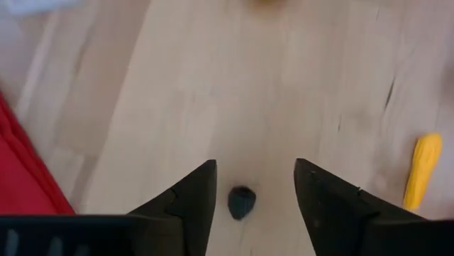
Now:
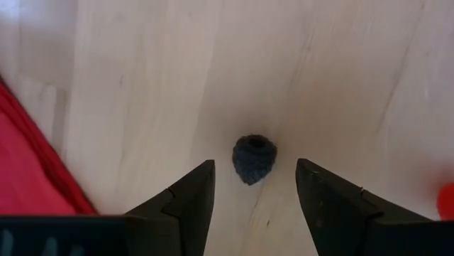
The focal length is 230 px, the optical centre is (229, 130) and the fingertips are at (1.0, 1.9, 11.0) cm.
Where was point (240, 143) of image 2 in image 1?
[233, 191]
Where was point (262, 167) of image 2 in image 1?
[248, 207]
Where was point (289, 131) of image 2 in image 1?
[263, 184]
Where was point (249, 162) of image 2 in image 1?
[237, 202]
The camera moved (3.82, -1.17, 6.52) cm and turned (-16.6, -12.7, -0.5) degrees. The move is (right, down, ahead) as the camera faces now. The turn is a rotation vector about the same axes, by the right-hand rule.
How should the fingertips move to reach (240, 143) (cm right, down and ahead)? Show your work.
Same point in image 1: (233, 191)
Lens distortion: small
With the camera's turn undone = (233, 191) rotated by (16.6, 12.7, 0.5) degrees = (284, 124)
Disparity in x = 284 − 240 = 44 px
Pixels from centre = 284 − 229 = 55 px
Depth = (focal length × move right − pixels from centre × move ahead) ÷ disparity = (230 × 3.82 − 55 × 6.52) ÷ 44 = (878.6 − 358.6) ÷ 44 = 520 ÷ 44 = 11.8 cm
Right of the camera = (x − centre x) × depth ÷ focal length = (240 − 229) × 11.8 ÷ 230 = 0.6 cm
Down from the camera = (y − centre y) × depth ÷ focal length = (143 − 130) × 11.8 ÷ 230 = 0.7 cm
Offset = (right, down, depth) − fingertips = (0.6, 0.7, 11.8) − (1.0, 1.9, 11.0) = (-0.4, -1.2, 0.8) cm
Between the fingers? maybe
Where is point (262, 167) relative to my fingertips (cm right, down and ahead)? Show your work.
Same point in image 1: (248, 207)
Lens distortion: small
With the camera's turn undone = (248, 207) rotated by (16.6, 12.7, 0.5) degrees = (299, 140)
Disparity in x = 299 − 262 = 37 px
Pixels from centre = 299 − 229 = 70 px
Depth = (focal length × move right − pixels from centre × move ahead) ÷ disparity = (230 × 3.82 − 70 × 6.52) ÷ 37 = (878.6 − 456.4) ÷ 37 = 422.2 ÷ 37 = 11.4 cm
Right of the camera = (x − centre x) × depth ÷ focal length = (262 − 229) × 11.4 ÷ 230 = 1.6 cm
Down from the camera = (y − centre y) × depth ÷ focal length = (167 − 130) × 11.4 ÷ 230 = 1.8 cm
Offset = (right, down, depth) − fingertips = (1.6, 1.8, 11.4) − (1.0, 1.9, 11.0) = (0.6, -0.1, 0.4) cm
Between the fingers? yes
